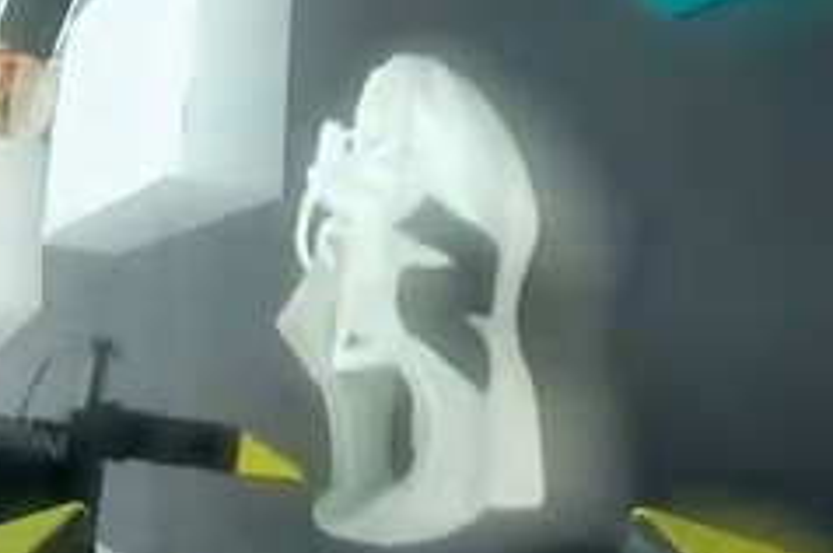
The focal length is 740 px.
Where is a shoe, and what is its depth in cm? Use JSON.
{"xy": [418, 211], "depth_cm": 40.0}
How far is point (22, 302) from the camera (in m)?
1.124
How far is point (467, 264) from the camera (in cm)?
39.6
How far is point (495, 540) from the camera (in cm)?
40.9
